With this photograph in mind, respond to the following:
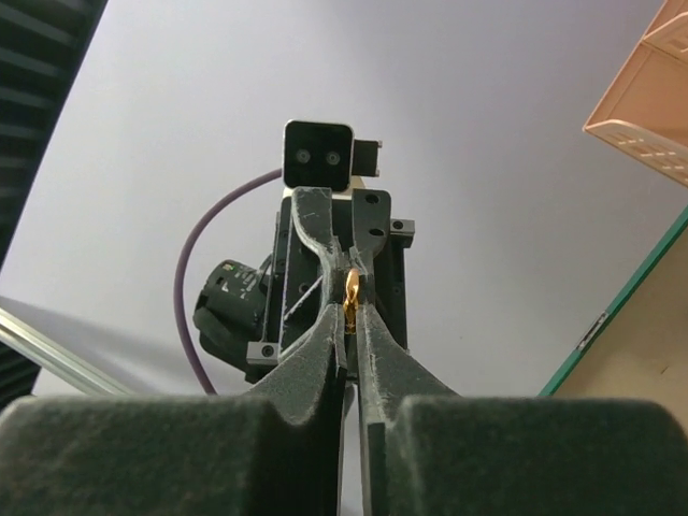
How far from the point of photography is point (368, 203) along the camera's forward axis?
255mm

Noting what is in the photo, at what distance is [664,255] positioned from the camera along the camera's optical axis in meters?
0.288

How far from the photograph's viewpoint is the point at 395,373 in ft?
0.288

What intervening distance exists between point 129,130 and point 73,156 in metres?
0.109

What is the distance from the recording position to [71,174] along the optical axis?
2.444ft

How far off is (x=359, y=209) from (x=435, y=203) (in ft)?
1.356

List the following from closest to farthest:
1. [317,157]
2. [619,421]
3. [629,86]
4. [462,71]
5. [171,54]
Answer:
[619,421] < [317,157] < [629,86] < [462,71] < [171,54]

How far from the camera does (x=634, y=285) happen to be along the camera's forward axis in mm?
295

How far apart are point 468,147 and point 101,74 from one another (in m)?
0.548

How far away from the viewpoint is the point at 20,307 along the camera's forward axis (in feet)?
2.665

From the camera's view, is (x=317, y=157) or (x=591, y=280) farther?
(x=591, y=280)

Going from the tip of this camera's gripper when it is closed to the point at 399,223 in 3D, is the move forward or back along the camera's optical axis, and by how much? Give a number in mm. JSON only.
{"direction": "forward", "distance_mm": 124}

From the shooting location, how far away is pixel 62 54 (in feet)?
8.125

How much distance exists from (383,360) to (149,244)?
0.715 meters

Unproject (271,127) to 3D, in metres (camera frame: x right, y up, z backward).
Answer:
(-0.102, 0.184, -0.665)

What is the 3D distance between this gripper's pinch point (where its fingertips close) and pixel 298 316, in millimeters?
70

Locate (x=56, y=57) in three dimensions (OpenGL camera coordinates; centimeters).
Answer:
(-149.5, 104.2, -245.9)

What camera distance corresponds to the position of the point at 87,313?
785 millimetres

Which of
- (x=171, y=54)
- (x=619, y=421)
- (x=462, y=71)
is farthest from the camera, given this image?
(x=171, y=54)

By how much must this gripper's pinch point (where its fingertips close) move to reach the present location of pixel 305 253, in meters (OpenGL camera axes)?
(-0.022, 0.020, -0.090)

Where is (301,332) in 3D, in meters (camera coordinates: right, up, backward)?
(-0.020, -0.035, -0.218)

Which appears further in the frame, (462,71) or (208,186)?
(208,186)

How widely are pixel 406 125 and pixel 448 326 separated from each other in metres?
0.285

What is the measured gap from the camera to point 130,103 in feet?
2.305

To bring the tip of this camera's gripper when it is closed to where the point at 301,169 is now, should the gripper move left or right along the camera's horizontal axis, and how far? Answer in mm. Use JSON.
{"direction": "left", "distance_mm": 28}

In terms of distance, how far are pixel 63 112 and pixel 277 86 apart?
13.72 inches
